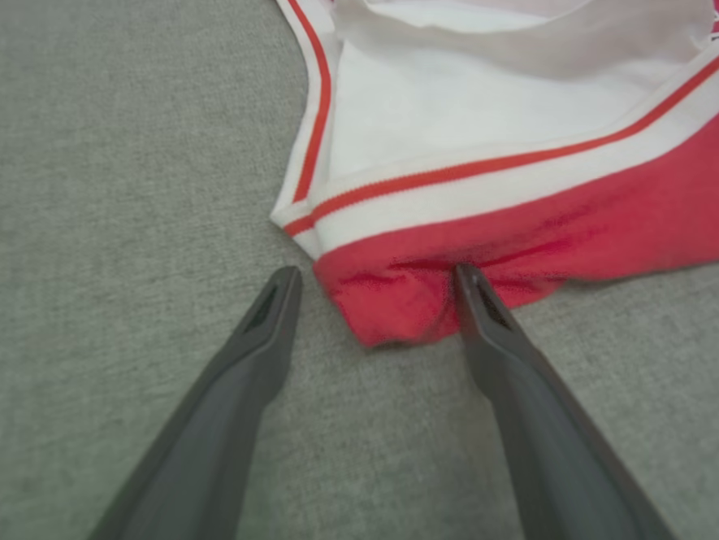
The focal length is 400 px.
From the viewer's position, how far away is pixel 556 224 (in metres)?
0.101

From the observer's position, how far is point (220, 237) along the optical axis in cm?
11.1

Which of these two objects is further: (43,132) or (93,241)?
(43,132)

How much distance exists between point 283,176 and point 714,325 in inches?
5.11

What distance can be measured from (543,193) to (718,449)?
74 mm

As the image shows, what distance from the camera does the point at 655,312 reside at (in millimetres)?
102

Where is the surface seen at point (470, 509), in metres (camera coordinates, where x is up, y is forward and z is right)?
(-0.051, 0.084, 0.023)

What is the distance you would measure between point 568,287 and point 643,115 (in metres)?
0.068

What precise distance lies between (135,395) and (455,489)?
0.073m

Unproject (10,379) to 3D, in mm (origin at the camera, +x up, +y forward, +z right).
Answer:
(-25, 92, -79)

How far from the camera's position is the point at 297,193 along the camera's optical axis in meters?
0.114

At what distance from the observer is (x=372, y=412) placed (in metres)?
0.090

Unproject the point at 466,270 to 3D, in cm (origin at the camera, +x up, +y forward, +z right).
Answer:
(0.0, 9.6, 2.6)

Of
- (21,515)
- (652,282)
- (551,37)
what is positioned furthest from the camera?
(551,37)

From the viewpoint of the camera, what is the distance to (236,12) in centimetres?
17.5

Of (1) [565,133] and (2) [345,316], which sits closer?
(2) [345,316]

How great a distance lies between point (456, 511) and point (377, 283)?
0.170ft

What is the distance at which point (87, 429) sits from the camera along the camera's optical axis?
0.087m

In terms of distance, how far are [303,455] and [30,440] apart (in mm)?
57

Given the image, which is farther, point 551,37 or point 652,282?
point 551,37

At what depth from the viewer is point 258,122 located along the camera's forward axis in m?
0.134

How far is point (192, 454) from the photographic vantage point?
0.062 metres

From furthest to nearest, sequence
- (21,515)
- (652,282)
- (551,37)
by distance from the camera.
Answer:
(551,37)
(652,282)
(21,515)
